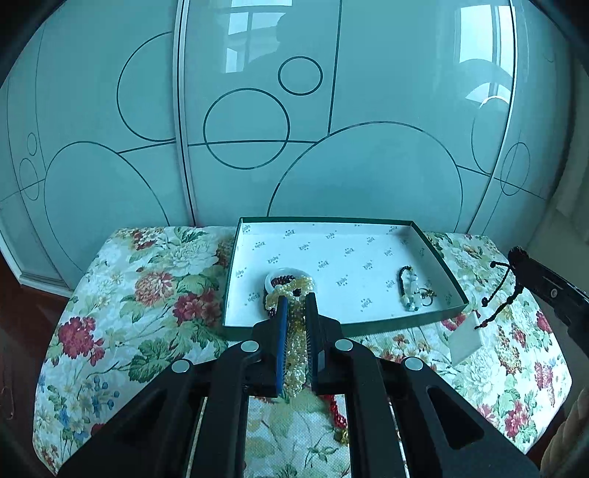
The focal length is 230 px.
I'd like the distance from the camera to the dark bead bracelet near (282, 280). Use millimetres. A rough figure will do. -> about 302 millimetres
